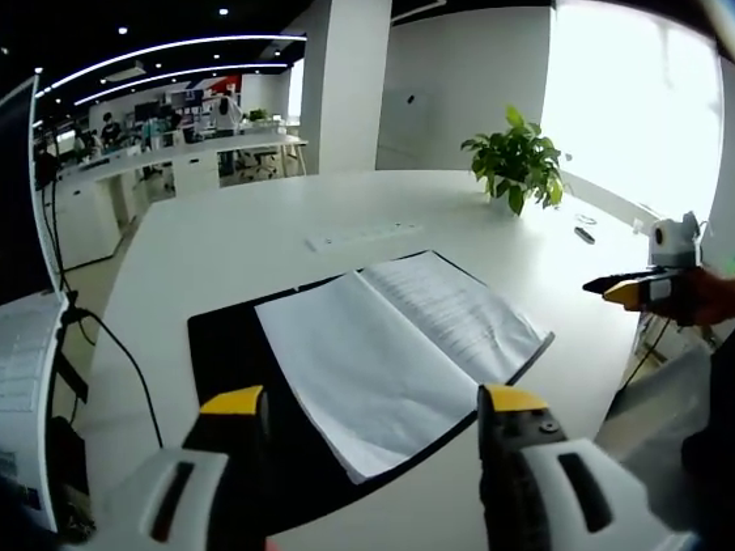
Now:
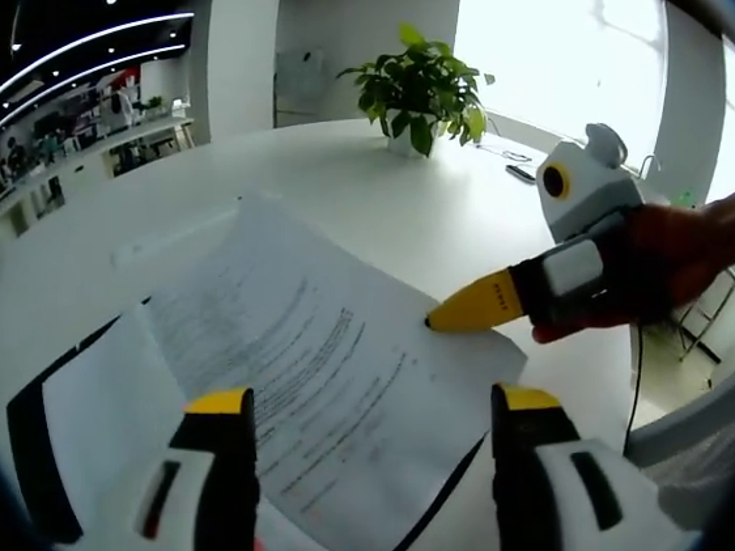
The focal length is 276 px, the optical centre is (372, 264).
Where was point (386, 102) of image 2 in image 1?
[494, 171]
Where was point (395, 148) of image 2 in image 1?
[495, 205]
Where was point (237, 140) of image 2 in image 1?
[369, 175]
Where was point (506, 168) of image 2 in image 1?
[575, 229]
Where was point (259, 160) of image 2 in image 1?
[398, 198]
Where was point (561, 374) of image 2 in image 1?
[582, 345]
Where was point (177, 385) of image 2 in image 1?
[398, 311]
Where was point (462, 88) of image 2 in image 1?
[548, 164]
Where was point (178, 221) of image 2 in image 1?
[357, 230]
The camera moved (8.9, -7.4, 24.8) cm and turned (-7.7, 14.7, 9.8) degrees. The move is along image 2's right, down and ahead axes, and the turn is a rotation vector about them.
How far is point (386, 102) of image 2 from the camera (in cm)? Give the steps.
Match in image 1: (494, 171)
Lens distortion: too large to triangulate
Depth ≈ 60.5 cm
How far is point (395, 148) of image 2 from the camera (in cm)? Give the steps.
Match in image 1: (495, 205)
Lens distortion: too large to triangulate
Depth ≈ 70.6 cm
